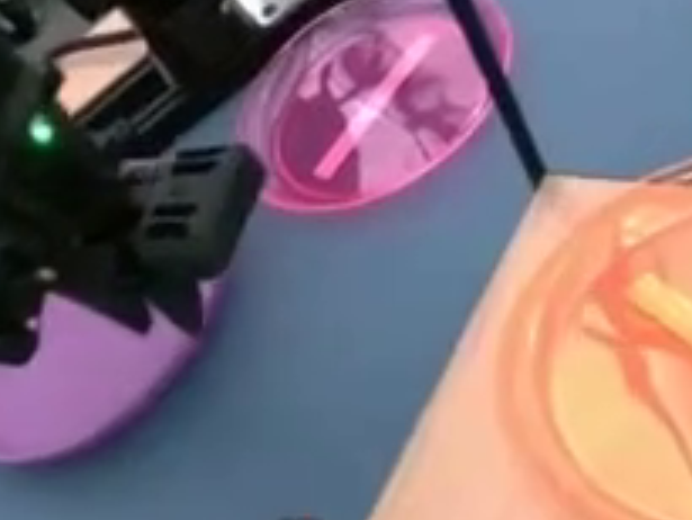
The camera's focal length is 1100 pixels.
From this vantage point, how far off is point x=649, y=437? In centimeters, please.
Close to 37.1 cm.
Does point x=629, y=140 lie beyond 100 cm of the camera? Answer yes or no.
no
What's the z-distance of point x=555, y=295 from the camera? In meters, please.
Around 0.418 m.
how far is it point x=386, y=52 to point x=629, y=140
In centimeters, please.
16.0 cm
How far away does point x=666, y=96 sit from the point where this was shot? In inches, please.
Roughly 20.1 in.
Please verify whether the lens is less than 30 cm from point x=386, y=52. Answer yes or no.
no
